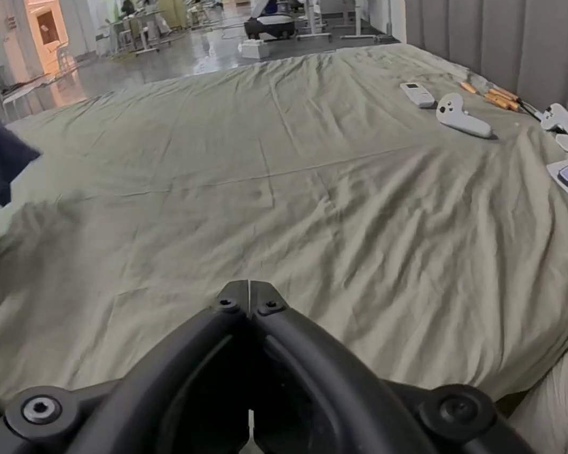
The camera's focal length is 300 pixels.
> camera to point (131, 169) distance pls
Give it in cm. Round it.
about 54 cm
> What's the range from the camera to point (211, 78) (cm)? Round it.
about 94 cm
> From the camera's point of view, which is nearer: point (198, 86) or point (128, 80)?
point (198, 86)
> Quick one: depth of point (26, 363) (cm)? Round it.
about 25 cm
